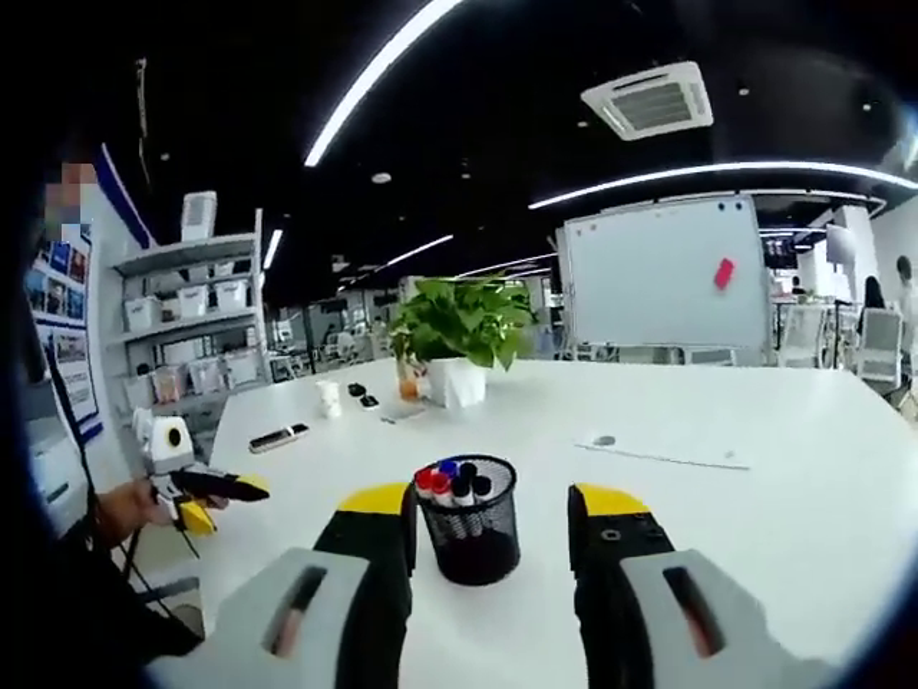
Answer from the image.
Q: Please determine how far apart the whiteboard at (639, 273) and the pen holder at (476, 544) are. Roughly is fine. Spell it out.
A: one hundred twenty-three centimetres
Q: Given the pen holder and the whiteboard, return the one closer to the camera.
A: the pen holder
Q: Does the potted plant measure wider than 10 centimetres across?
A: yep
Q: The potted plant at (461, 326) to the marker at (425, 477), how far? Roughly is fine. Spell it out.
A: fifty centimetres
